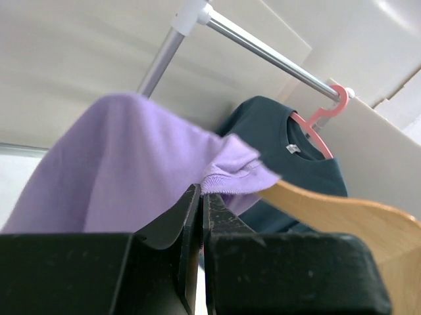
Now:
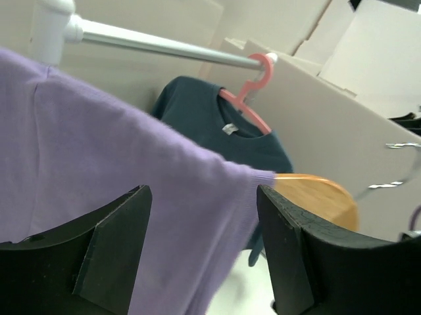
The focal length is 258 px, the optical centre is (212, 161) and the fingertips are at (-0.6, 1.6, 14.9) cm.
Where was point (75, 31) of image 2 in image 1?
[206, 15]
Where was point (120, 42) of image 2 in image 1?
[232, 33]
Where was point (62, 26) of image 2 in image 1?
[200, 8]
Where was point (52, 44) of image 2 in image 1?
[189, 19]
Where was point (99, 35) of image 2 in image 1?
[220, 23]
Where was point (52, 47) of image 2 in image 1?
[189, 21]
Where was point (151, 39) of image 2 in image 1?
[255, 41]
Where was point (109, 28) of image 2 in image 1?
[227, 21]
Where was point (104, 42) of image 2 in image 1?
[221, 29]
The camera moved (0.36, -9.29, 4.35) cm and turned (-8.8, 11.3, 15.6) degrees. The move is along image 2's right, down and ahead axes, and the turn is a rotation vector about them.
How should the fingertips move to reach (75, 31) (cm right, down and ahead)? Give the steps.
Same point in image 1: (206, 15)
Lens distortion: small
Corrected for the turn = (206, 15) rotated by (8.8, -11.3, -15.6) degrees = (99, -35)
Shift in y = -35 - 31 = -66 px
Pixels from centre = -35 - 161 = -196 px
Depth = (focal length · move down - pixels from centre · move ahead) / shift = (258 · (-9.29) - (-196) · 4.35) / (-66) = (-2396.82 - (-852.6)) / (-66) = -1544.22 / (-66) = 23.4 cm
Right of the camera ≈ -12.5 cm
Down from the camera ≈ -11.9 cm
From the fingertips = (right, down, depth) - fingertips = (-12.5, -11.9, 23.4) - (-0.6, 1.6, 14.9) = (-11.9, -13.5, 8.5) cm
Between the fingers? no
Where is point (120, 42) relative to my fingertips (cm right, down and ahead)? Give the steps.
Same point in image 1: (232, 33)
Lens distortion: small
Corrected for the turn = (232, 33) rotated by (8.8, -11.3, -15.6) degrees = (136, -17)
Shift in y = -17 - 42 = -59 px
Pixels from centre = -17 - 161 = -178 px
Depth = (focal length · move down - pixels from centre · move ahead) / shift = (258 · (-9.29) - (-178) · 4.35) / (-59) = (-2396.82 - (-774.3)) / (-59) = -1622.52 / (-59) = 27.5 cm
Right of the camera ≈ -10.0 cm
Down from the camera ≈ -12.9 cm
From the fingertips = (right, down, depth) - fingertips = (-10.0, -12.9, 27.5) - (-0.6, 1.6, 14.9) = (-9.4, -14.5, 12.6) cm
Between the fingers? no
